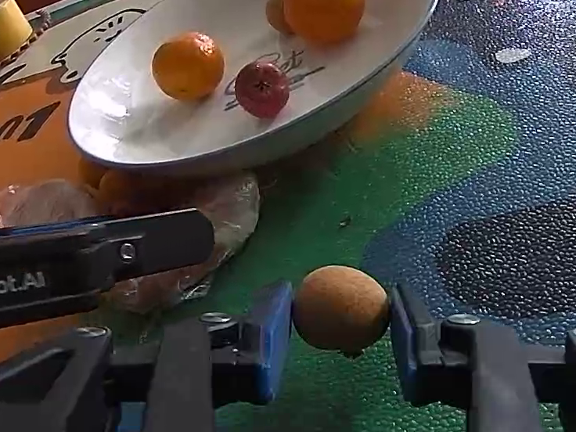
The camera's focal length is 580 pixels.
Query: Which way should the round white ceramic plate at (121, 122) slide to get closer to the centre of the photo, left or right?
Result: right
Query: To hold on to the round white ceramic plate at (121, 122) for as long as possible while panning, which way should the camera go, right or left?
Result: left
